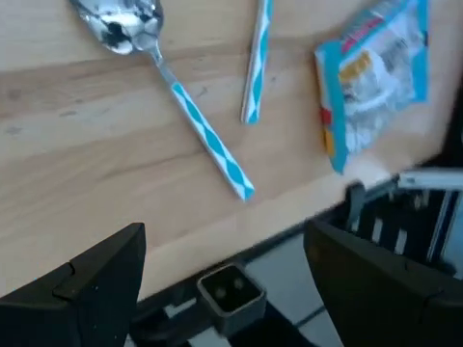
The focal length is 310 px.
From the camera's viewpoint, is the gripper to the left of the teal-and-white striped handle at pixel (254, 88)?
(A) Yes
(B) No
A
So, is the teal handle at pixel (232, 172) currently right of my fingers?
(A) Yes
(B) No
A
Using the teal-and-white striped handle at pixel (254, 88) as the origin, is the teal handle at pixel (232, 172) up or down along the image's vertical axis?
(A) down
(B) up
A
